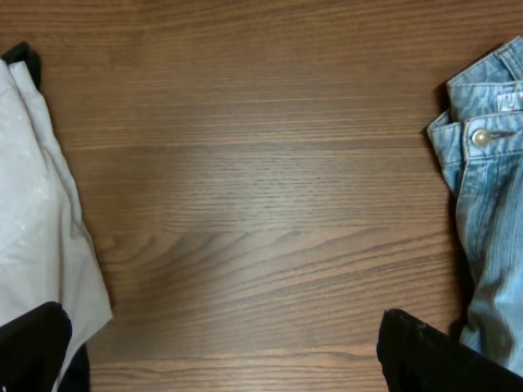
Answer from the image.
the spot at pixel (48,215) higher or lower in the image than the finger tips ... higher
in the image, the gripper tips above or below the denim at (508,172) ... below
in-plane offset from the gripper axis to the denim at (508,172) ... right 27.7 cm and down 5.7 cm
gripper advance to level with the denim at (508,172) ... 24.8 cm
